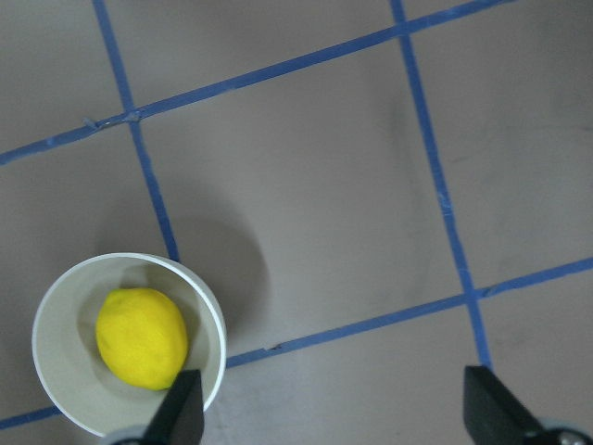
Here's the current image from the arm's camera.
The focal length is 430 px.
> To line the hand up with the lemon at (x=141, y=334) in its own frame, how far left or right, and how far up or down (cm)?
You'd move 14.2 centimeters to the left and 5.2 centimeters down.
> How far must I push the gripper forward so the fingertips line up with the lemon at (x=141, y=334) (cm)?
About 18.6 centimeters, forward only.
